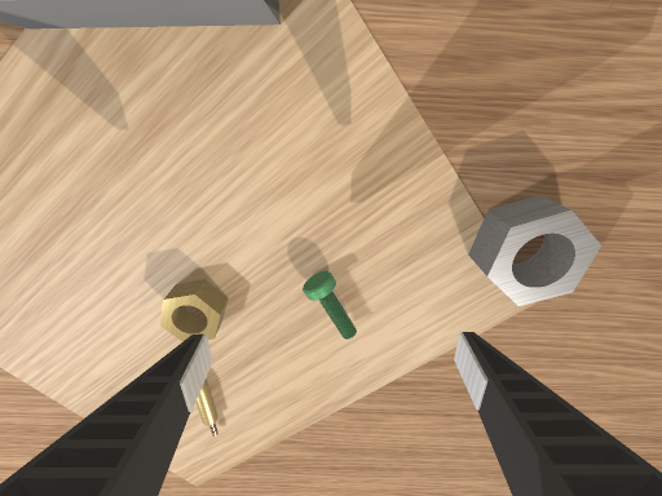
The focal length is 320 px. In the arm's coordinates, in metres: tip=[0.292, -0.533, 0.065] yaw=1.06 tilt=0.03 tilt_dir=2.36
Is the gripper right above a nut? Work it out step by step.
Nut: pixel (188, 319)
Going straight down, the gripper lands at: (331, 266)
Offset right in the image ≈ -0.071 m
Offset up in the image ≈ -0.026 m
Image right, in the arm's axes = (cos(yaw), sin(yaw)) = (cos(1.06), sin(1.06)) = (0.489, 0.872)
Image up, in the arm's axes = (-sin(yaw), cos(yaw)) = (-0.872, 0.489)
Move = offset right × image right + offset up × image up = -0.071 × (0.489, 0.872) + (-0.026) × (-0.872, 0.489) = (-0.012, -0.075) m
Goal = tip + move = (0.292, -0.533) + (-0.012, -0.075) = (0.280, -0.608) m
Distance to move = √((-0.012)² + (-0.075)²) = 0.076 m
Lined up (within 0.02 m)? 0.076 ≥ 0.02, so no
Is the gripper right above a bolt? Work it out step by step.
Bolt: pixel (322, 291)
Going straight down, the gripper lands at: (331, 266)
Offset right in the image ≈ -0.005 m
Offset up in the image ≈ -0.004 m
Image right, in the arm's axes = (cos(yaw), sin(yaw)) = (cos(1.06), sin(1.06)) = (0.489, 0.872)
Image up, in the arm's axes = (-sin(yaw), cos(yaw)) = (-0.872, 0.489)
Move = offset right × image right + offset up × image up = -0.005 × (0.489, 0.872) + (-0.004) × (-0.872, 0.489) = (0.001, -0.006) m
Goal = tip + move = (0.292, -0.533) + (0.001, -0.006) = (0.293, -0.539) m
Distance to move = √(0.001² + (-0.006)²) = 0.006 m
Lined up (within 0.02 m)? 0.006 < 0.02, so yes
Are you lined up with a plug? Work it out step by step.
Plug: pixel (207, 408)
Going straight down, the gripper lands at: (331, 266)
Offset right in the image ≈ -0.071 m
Offset up in the image ≈ -0.086 m
Image right, in the arm's axes = (cos(yaw), sin(yaw)) = (cos(1.06), sin(1.06)) = (0.489, 0.872)
Image up, in the arm's axes = (-sin(yaw), cos(yaw)) = (-0.872, 0.489)
Move = offset right × image right + offset up × image up = -0.071 × (0.489, 0.872) + (-0.086) × (-0.872, 0.489) = (0.040, -0.104) m
Goal = tip + move = (0.292, -0.533) + (0.040, -0.104) = (0.332, -0.637) m
Distance to move = √(0.040² + (-0.104)²) = 0.111 m
Lined up (within 0.02 m)? 0.111 ≥ 0.02, so no
